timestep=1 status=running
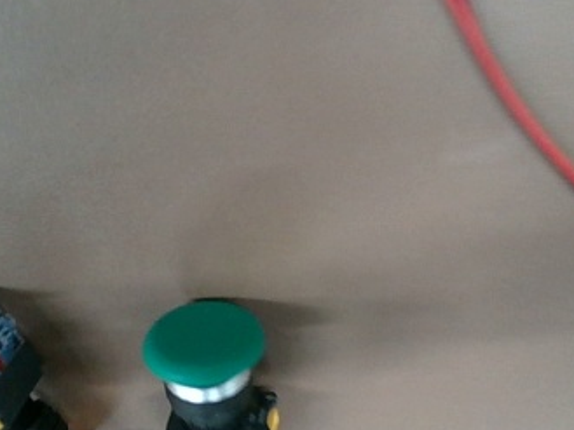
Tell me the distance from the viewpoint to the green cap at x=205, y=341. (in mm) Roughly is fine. About 211 millimetres.
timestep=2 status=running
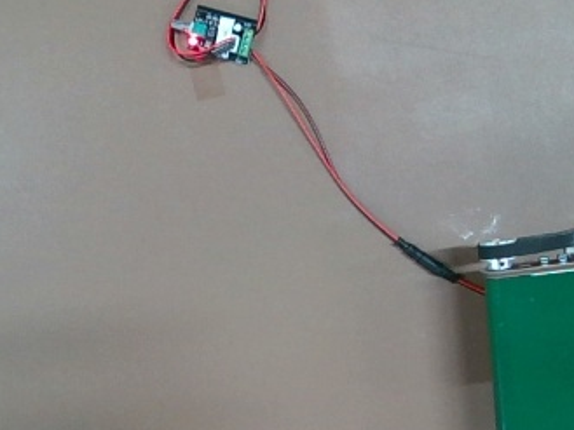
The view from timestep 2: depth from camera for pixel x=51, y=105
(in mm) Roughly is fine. About 552 millimetres.
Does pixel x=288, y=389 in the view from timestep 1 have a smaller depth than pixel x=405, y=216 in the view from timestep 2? Yes.
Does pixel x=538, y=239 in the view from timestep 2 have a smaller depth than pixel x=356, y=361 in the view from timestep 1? No.
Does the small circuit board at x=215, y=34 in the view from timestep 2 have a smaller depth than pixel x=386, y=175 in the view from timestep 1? No.
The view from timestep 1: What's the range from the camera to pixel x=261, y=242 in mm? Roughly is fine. About 217 millimetres.
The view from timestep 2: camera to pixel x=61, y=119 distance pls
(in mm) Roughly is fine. About 553 millimetres.
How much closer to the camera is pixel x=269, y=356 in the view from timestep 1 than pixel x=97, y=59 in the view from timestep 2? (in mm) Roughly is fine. 315 millimetres.
